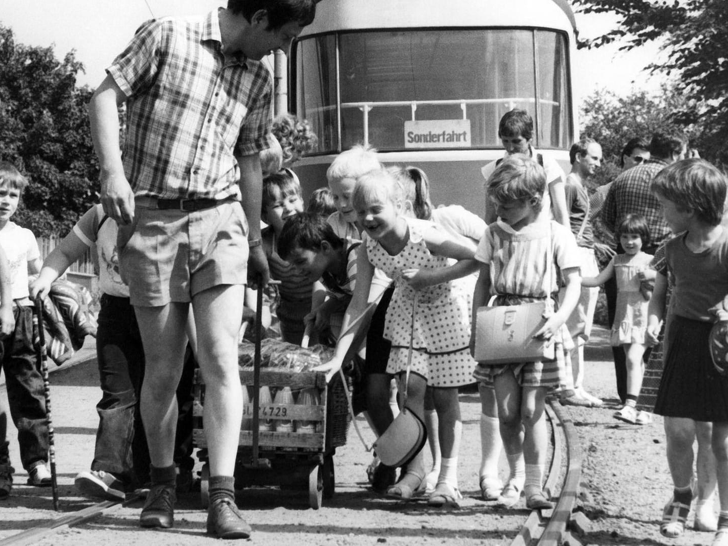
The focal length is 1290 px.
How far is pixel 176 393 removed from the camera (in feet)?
20.3

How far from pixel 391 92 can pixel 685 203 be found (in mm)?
7124

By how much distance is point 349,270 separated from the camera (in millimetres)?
6902

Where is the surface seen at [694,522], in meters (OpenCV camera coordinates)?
(1.42, 1.07, 5.56)

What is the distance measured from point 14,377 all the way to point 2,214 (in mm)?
892

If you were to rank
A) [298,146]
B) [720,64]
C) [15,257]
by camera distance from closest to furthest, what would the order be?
[15,257] → [298,146] → [720,64]

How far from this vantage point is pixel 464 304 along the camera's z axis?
21.7 feet

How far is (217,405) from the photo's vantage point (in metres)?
5.09

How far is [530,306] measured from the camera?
5872mm

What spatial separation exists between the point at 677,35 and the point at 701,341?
17.6 metres

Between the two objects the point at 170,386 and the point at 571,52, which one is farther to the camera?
the point at 571,52

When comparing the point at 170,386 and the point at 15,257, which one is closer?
the point at 170,386

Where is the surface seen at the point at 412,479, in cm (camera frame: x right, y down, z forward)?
(24, 103, 643)

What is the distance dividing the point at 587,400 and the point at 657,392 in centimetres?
561

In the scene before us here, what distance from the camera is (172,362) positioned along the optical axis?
5259mm

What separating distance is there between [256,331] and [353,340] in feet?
2.89

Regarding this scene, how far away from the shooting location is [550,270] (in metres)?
6.02

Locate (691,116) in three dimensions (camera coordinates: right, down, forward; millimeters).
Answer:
(5716, -2731, 22667)

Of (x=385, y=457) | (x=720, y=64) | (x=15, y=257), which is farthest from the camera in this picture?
(x=720, y=64)

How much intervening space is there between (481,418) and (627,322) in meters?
4.20

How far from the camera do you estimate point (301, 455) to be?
6.03m

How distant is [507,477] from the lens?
7.10 meters

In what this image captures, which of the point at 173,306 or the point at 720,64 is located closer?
the point at 173,306
